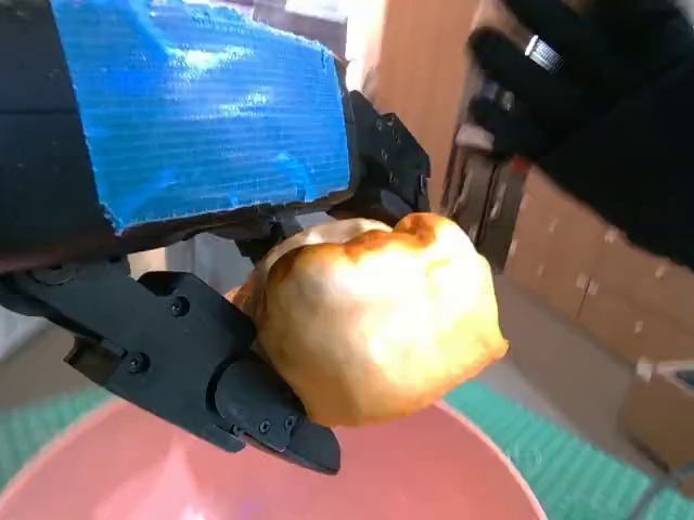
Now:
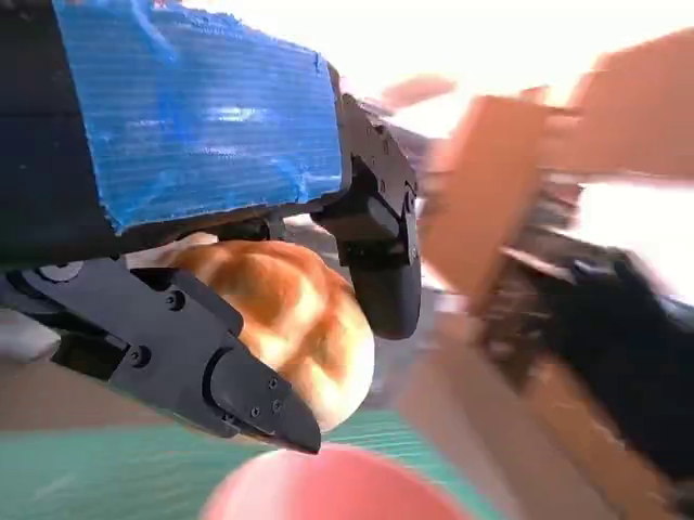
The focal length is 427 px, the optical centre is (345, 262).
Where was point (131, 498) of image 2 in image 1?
out of view
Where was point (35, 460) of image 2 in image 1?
out of view
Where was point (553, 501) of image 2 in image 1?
[551, 359]
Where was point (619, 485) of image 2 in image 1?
[608, 327]
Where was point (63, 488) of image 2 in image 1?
out of view
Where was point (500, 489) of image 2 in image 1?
[500, 362]
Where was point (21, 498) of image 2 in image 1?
out of view
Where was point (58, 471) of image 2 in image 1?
out of view
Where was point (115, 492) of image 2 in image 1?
out of view
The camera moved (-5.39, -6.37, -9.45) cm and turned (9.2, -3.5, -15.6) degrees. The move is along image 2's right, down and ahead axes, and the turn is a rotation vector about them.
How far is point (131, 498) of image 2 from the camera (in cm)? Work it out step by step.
Match in image 1: out of view, so can't triangulate
Depth by eye ≈ 32.3 cm
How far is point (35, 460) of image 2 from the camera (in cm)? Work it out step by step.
Match in image 1: out of view, so can't triangulate
Depth by eye ≈ 32.5 cm
